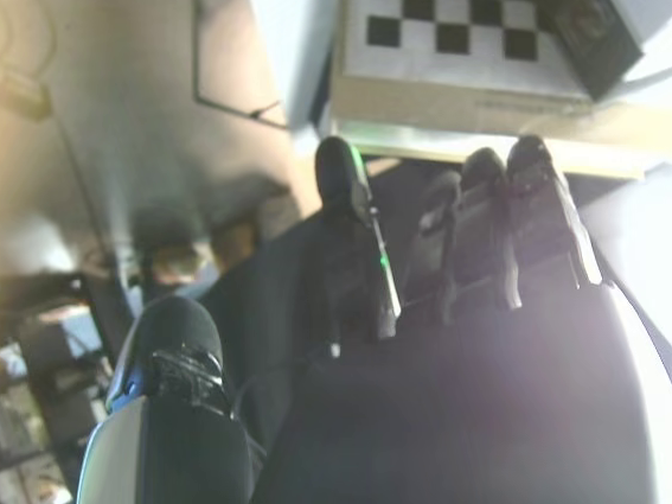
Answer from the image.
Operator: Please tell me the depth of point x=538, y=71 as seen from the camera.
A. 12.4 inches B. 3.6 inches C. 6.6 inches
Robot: C. 6.6 inches
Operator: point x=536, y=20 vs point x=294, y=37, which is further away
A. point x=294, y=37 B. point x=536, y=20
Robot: A. point x=294, y=37
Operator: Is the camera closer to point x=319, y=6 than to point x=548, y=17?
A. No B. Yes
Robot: A. No
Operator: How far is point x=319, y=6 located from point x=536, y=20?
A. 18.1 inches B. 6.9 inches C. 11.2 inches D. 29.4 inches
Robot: C. 11.2 inches
